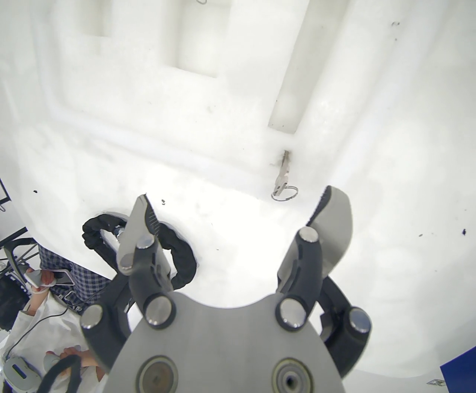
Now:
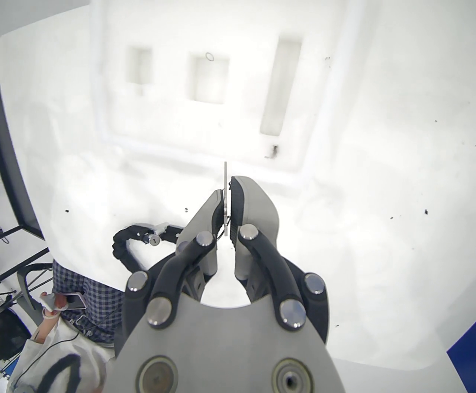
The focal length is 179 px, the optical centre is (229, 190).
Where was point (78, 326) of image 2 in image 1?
[67, 301]
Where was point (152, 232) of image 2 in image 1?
[124, 224]
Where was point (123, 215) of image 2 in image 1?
[93, 201]
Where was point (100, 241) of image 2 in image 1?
[74, 226]
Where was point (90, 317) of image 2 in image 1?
[78, 294]
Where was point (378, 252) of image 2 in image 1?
[394, 271]
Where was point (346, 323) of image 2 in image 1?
hidden
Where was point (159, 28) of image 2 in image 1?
out of view
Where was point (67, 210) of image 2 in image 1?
[35, 191]
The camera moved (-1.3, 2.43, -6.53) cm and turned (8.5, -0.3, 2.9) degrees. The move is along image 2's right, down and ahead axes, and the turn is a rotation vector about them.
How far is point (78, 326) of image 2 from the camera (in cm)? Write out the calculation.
Match in image 1: (67, 301)
Lens distortion: too large to triangulate
Estimated depth ≈ 64.3 cm
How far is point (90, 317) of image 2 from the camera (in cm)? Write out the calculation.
Match in image 1: (78, 294)
Lens distortion: too large to triangulate
Estimated depth ≈ 63.5 cm
